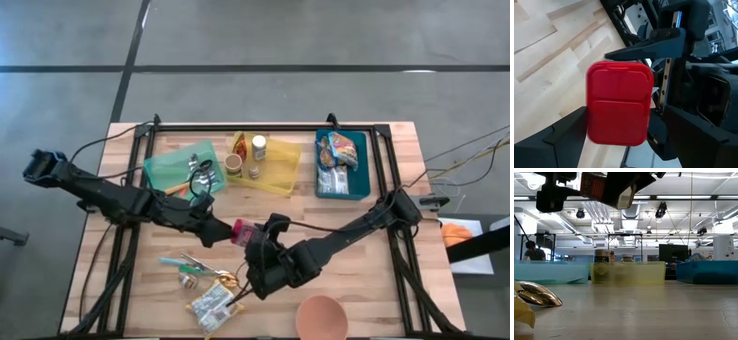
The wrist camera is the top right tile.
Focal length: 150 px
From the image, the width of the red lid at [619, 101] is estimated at 1.8 inches.
